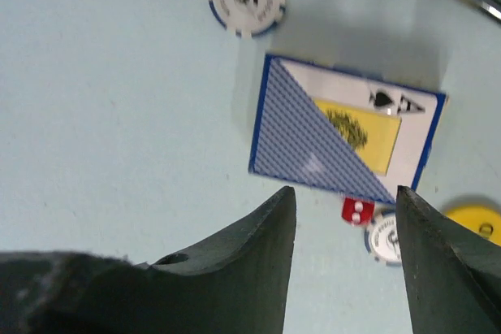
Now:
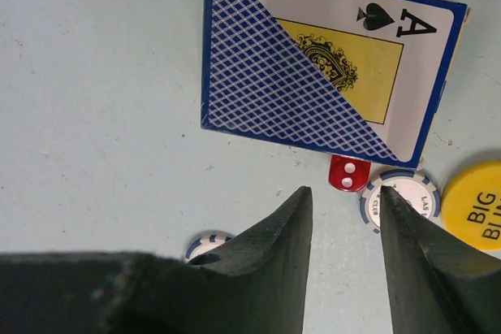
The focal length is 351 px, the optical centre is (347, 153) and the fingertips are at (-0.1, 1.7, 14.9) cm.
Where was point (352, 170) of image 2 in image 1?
[360, 209]
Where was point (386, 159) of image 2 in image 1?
[386, 202]
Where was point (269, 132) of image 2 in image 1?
[300, 178]
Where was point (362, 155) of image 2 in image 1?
[369, 198]
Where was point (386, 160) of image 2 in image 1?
[387, 202]
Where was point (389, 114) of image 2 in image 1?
[390, 167]
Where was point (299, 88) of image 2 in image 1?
[324, 146]
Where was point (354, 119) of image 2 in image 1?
[364, 171]
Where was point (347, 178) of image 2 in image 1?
[356, 215]
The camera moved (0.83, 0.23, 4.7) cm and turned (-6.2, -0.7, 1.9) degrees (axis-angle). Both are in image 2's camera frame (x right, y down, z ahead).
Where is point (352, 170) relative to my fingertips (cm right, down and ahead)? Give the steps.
Match in image 1: (360, 209)
Lens distortion: small
With the camera's turn undone = (360, 209) rotated by (6.2, 0.7, -1.9) degrees = (365, 170)
Shift in x = 365 - 352 = 13 px
Pixels from centre = 365 - 347 = 18 px
Depth = (focal length * move right - pixels from centre * move ahead) / shift = (351 * 0.83 - 18 * 4.7) / 13 = (291.33 - 84.6) / 13 = 206.73 / 13 = 15.9 cm
Right of the camera = (x - centre x) * depth / focal length = (352 - 347) * 15.9 / 351 = 0.2 cm
Down from the camera = (y - centre y) * depth / focal length = (170 - 153) * 15.9 / 351 = 0.8 cm
From the fingertips = (right, down, depth) - fingertips = (0.2, 0.8, 15.9) - (-0.1, 1.7, 14.9) = (0.3, -0.9, 1.0) cm
Is that point where the fingertips would close? maybe
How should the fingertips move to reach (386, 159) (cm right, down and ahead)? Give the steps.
Match in image 1: (386, 202)
Lens distortion: small
With the camera's turn undone = (386, 202) rotated by (6.2, 0.7, -1.9) degrees = (391, 162)
Shift in x = 391 - 386 = 5 px, too small to triangulate
Depth ~ 14.4 cm
Right of the camera = (x - centre x) * depth / focal length = (386 - 347) * 14.4 / 351 = 1.6 cm
Down from the camera = (y - centre y) * depth / focal length = (159 - 153) * 14.4 / 351 = 0.2 cm
From the fingertips = (right, down, depth) - fingertips = (1.6, 0.2, 14.4) - (-0.1, 1.7, 14.9) = (1.7, -1.5, -0.5) cm
Is that point where the fingertips would close? maybe
